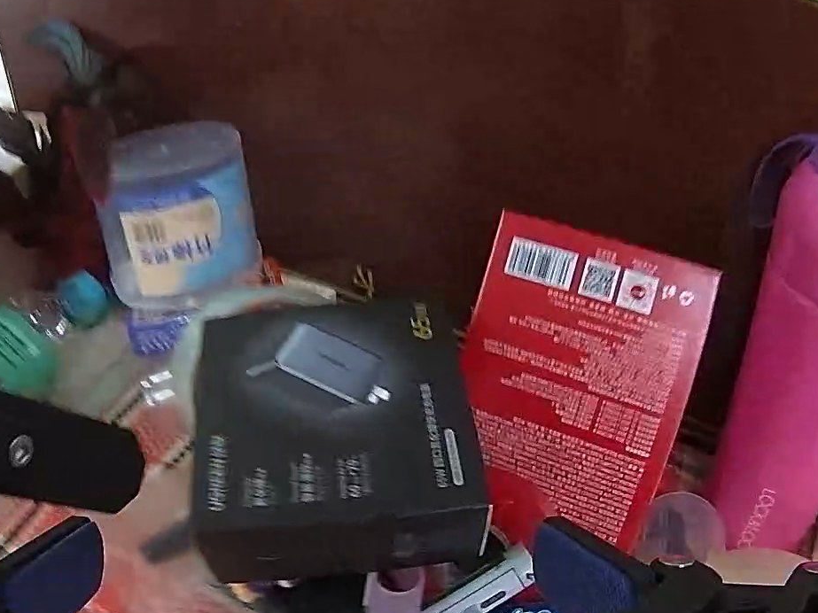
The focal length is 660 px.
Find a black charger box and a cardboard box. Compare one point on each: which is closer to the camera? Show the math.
Black charger box: pixel (335, 426), depth ≈ 23.4 cm
Cardboard box: pixel (586, 335), depth ≈ 26.3 cm
Compare the depths: 23.4 < 26.3
Answer: black charger box
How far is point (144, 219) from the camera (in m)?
0.336
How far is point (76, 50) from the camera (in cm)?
38.7
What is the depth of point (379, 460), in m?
0.223
